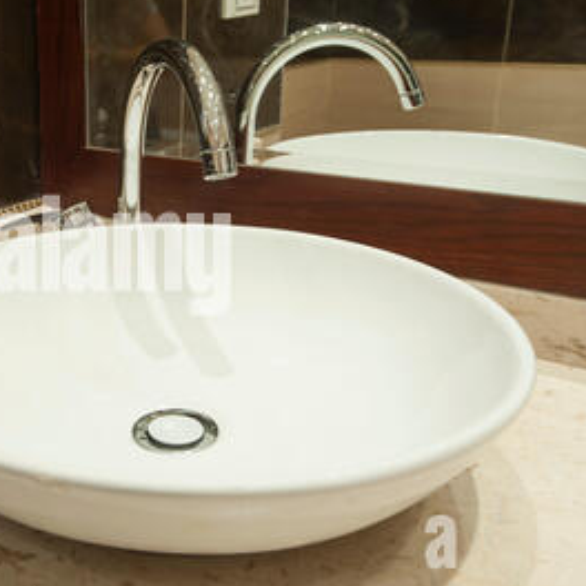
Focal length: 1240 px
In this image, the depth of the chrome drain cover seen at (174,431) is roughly 86 cm.
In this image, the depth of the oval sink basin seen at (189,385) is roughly 91 cm.
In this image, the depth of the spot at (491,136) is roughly 91 cm.
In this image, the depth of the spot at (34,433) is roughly 84 cm.
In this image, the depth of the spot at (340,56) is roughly 96 cm.
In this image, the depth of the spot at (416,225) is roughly 94 cm.
